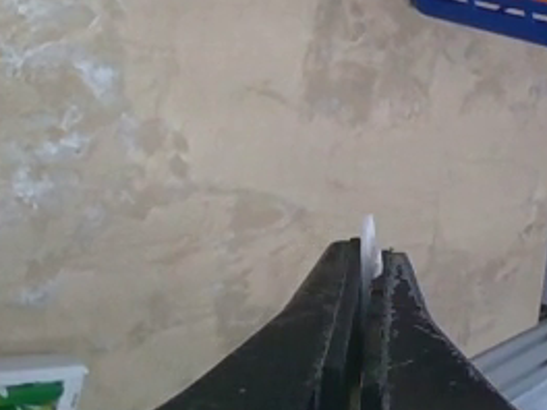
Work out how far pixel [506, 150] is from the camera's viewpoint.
68.7 centimeters
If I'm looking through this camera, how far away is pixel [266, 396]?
8.0 centimeters
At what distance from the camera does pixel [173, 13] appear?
40.4 centimeters
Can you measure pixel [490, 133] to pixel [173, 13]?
34.4 centimeters
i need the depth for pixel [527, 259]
76.4 centimeters
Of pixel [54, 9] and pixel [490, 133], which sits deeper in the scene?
pixel [490, 133]
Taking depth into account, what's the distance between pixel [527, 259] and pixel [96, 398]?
47.2 centimeters
